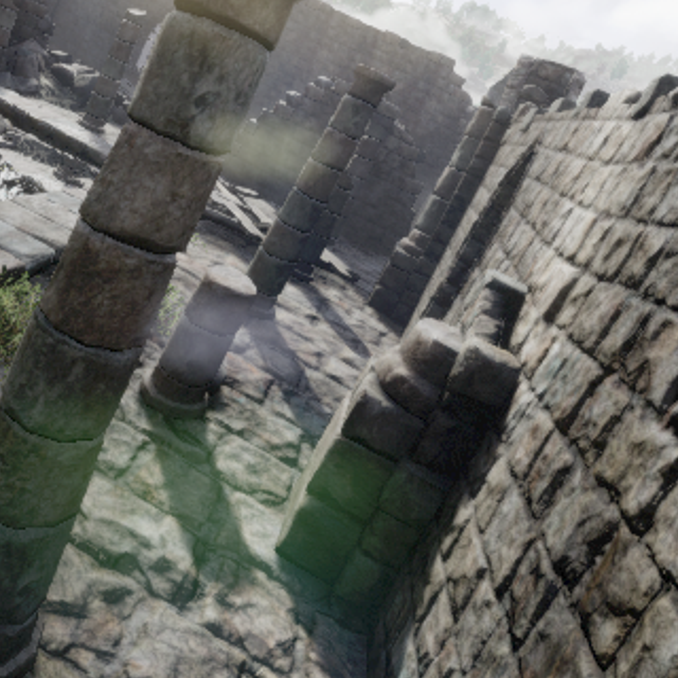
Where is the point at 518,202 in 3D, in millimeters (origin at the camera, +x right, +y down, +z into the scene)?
(2145, -1734, 8491)

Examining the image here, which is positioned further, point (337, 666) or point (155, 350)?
point (155, 350)

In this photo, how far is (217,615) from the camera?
504 centimetres

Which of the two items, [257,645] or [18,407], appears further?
[257,645]

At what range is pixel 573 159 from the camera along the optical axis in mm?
7003

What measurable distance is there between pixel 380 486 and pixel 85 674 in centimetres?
252

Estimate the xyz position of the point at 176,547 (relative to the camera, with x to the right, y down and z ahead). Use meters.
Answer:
(-1.27, 1.55, 5.39)

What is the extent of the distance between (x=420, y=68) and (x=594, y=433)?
26.2m

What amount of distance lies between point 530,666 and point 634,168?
330cm

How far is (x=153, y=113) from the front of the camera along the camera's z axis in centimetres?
268

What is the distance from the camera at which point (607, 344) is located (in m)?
3.93

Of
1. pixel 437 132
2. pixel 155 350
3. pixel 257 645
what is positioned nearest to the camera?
pixel 257 645

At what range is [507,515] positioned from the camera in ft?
13.7

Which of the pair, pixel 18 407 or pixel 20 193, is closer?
pixel 18 407

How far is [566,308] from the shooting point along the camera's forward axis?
4877 millimetres

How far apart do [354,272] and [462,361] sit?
397 inches

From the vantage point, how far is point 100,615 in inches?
177

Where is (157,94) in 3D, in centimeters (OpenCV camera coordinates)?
(-77, -104, 266)

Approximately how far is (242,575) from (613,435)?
3215 mm

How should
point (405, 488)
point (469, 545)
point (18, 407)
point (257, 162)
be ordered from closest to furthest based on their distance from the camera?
point (18, 407), point (469, 545), point (405, 488), point (257, 162)

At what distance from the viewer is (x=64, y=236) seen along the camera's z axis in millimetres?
8348

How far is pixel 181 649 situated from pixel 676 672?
314 cm

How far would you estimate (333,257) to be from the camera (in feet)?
50.3
